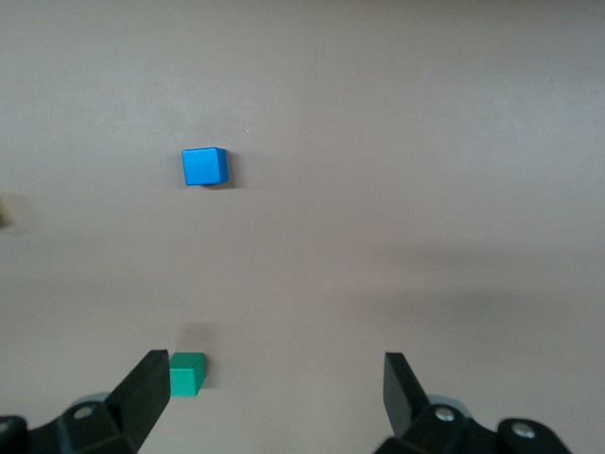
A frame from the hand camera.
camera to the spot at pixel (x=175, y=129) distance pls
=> 53.9 cm from the camera.
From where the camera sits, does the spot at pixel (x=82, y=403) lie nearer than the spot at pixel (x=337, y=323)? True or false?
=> true
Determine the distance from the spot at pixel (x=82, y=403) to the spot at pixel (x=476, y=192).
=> About 55.2 cm.
